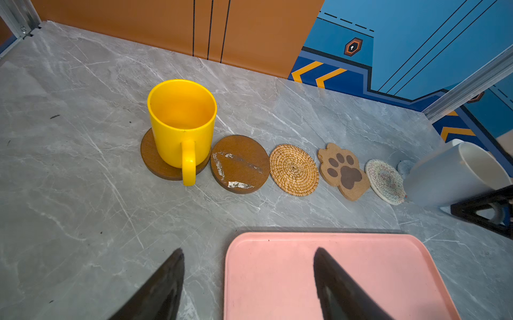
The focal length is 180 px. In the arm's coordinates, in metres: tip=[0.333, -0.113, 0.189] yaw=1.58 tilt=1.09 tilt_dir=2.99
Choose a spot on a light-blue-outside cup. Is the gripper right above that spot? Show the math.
Light-blue-outside cup: pixel (444, 177)
Where the gripper would land: (208, 277)
Error right in the picture ≈ 0.352 m
Error up in the picture ≈ 0.125 m
Picture right, in the arm's axes = (cos(yaw), sin(yaw)) = (cos(1.58), sin(1.58)) = (-0.009, 1.000)
Picture up, in the arm's axes = (-sin(yaw), cos(yaw)) = (-1.000, -0.009)
Move = error right × picture right + error up × picture up = 0.352 × (-0.009, 1.000) + 0.125 × (-1.000, -0.009) = (-0.128, 0.351) m
Target = tip + move = (0.333, -0.113) + (-0.128, 0.351) = (0.205, 0.238) m
Length of the move = √((-0.128)² + 0.351²) = 0.374 m
Lined up (within 0.02 m)? 0.374 ≥ 0.02, so no
